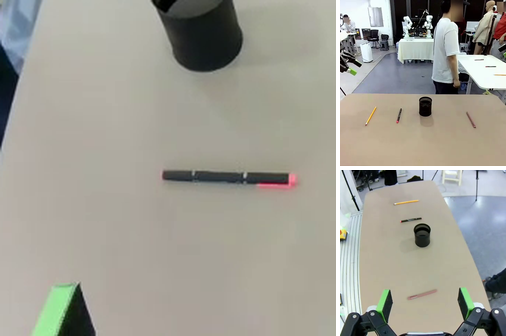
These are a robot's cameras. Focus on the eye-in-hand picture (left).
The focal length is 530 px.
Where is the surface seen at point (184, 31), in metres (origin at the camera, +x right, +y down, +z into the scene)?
(0.016, -0.137, 0.526)

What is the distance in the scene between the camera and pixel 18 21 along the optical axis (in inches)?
71.29

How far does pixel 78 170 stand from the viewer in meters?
0.58

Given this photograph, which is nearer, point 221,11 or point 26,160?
point 221,11

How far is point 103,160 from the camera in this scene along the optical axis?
577 mm

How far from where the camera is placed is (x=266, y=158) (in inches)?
20.87

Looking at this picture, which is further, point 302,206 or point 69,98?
point 69,98

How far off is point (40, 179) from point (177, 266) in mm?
188

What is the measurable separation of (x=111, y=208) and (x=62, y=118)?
0.13 meters

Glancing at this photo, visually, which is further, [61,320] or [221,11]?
[221,11]

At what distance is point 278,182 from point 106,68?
0.25 metres

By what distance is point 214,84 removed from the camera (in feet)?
1.89

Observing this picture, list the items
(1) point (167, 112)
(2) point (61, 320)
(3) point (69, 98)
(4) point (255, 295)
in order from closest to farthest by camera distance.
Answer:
(2) point (61, 320) < (4) point (255, 295) < (1) point (167, 112) < (3) point (69, 98)

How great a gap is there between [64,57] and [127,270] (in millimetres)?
279

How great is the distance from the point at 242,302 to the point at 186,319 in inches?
2.16

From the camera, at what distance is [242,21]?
1.969ft

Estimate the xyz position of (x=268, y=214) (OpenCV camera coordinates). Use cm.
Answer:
(9.7, 4.5, 50.8)

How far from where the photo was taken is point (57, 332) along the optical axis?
13.3 centimetres

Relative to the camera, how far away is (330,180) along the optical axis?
50.4cm

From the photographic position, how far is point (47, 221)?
0.57 meters

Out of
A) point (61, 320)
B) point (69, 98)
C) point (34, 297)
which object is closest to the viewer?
point (61, 320)

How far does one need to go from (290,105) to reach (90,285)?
0.906ft

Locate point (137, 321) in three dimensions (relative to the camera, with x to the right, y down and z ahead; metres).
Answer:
(-0.031, 0.148, 0.501)
